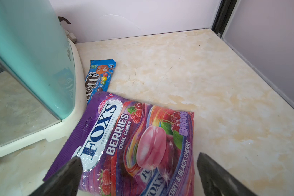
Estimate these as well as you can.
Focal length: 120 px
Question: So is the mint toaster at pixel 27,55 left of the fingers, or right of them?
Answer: left

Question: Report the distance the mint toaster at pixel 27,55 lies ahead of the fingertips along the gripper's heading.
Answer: about 0.050 metres

